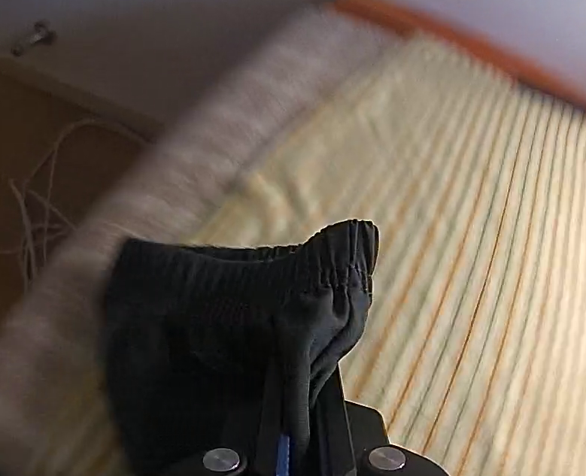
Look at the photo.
does the yellow striped sheet located at 575,231 exceed 430 millimeters in distance from the camera
(yes/no)
=> No
What's the depth to point 130,23?
=> 552 millimeters
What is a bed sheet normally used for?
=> Covering a mattress
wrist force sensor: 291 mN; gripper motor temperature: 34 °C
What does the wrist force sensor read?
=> The wrist force sensor reads 291 mN.
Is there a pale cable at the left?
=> Yes, there is.
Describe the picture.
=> A gripper holds a dark garment with a gathered elastic edge above a bed with a striped sheet.
